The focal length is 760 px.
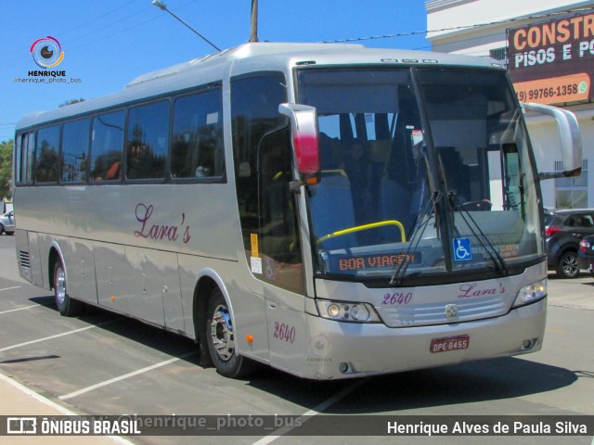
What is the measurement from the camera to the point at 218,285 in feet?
26.8

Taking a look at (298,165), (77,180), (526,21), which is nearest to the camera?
(298,165)

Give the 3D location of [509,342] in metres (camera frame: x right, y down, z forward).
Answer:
(1.94, 1.10, 6.98)

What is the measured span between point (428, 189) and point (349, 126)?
896mm

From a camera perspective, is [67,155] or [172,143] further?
[67,155]

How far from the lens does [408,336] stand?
6492 mm

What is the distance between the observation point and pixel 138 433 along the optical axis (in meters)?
6.49

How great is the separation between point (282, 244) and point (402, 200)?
3.78 ft

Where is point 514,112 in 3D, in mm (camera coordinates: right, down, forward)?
(2145, -1084, 7520)

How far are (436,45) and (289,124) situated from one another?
26.8 m

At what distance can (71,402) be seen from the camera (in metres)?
7.64

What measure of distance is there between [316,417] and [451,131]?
9.43ft

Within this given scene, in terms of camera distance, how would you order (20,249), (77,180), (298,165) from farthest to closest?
1. (20,249)
2. (77,180)
3. (298,165)

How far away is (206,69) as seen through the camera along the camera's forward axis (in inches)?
342

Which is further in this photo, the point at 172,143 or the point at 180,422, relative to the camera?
the point at 172,143

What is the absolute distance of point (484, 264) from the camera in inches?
270

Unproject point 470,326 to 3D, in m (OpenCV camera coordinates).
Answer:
(1.53, 0.92, 6.73)

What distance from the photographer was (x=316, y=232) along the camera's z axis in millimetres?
6539

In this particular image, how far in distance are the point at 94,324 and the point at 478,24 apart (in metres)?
22.5

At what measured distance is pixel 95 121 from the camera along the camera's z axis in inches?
468

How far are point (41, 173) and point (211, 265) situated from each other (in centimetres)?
707

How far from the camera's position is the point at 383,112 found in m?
6.85

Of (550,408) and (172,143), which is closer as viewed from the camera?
(550,408)
